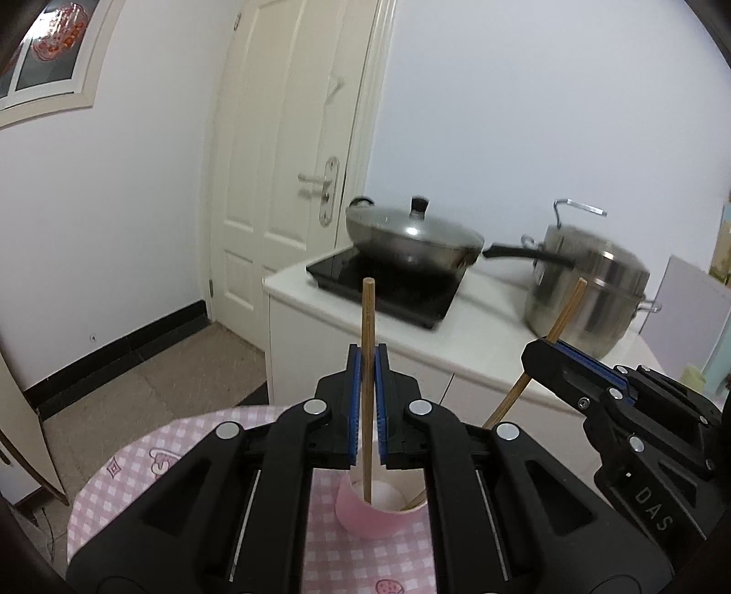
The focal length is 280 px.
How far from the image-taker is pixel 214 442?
0.191 feet

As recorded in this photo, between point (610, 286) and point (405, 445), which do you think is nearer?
point (405, 445)

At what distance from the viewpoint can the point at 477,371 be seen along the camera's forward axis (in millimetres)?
402

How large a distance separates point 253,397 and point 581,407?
132.3cm

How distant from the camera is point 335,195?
3.174 feet

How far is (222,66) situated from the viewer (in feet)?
3.313

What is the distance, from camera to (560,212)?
66.4cm

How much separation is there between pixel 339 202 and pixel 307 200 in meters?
0.149

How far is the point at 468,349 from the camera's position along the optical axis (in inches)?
17.79

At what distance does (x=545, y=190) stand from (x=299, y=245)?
0.913 meters

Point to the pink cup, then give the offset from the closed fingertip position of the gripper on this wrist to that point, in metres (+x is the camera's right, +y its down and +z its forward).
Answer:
[374, 514], offset (0.006, 0.146, 0.034)

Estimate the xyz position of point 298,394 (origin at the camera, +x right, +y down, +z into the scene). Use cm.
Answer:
(-16.0, 26.1, 60.5)

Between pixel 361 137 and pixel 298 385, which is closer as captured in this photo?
pixel 298 385

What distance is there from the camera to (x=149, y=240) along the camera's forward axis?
3.678 feet

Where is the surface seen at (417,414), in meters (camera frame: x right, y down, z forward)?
(0.014, 0.038, 0.075)

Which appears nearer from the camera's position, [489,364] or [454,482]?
[454,482]

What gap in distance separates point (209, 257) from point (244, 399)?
32.01 inches

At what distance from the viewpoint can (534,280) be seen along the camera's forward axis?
1.753 feet
